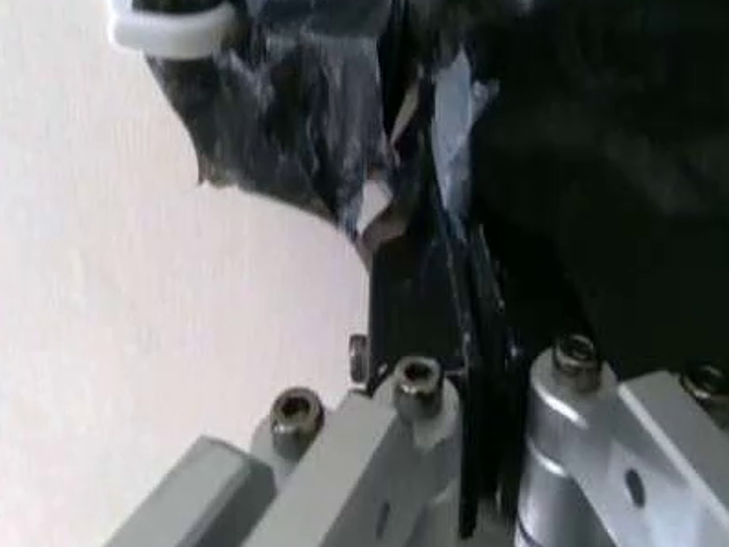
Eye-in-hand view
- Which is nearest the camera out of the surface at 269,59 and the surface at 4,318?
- the surface at 269,59
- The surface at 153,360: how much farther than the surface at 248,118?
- 13.7 cm
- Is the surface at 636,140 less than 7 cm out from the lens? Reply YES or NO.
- NO
